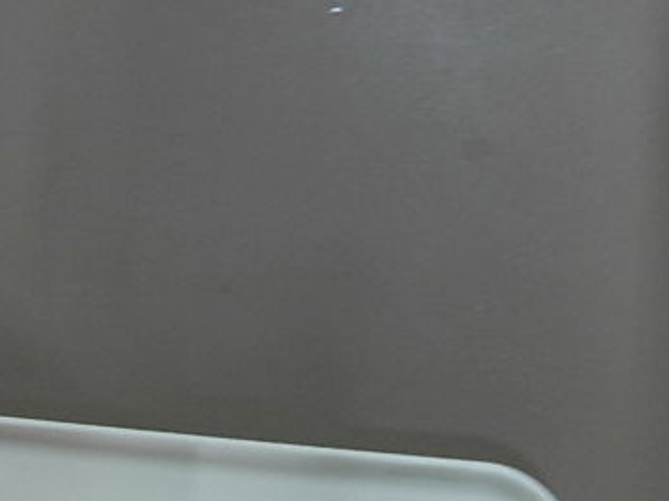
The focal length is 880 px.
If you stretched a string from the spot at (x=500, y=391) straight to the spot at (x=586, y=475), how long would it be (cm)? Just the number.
4.3
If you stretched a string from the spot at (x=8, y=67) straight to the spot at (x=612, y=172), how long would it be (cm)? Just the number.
24.8
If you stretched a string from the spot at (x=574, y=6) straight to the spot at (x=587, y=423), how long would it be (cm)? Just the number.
16.4
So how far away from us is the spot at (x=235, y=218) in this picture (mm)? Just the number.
352
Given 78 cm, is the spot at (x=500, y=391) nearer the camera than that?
Yes
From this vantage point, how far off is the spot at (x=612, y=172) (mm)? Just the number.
357
